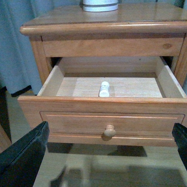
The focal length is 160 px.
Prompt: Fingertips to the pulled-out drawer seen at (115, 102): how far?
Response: around 18.0 centimeters

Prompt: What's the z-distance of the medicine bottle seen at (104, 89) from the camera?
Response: around 42.1 centimeters

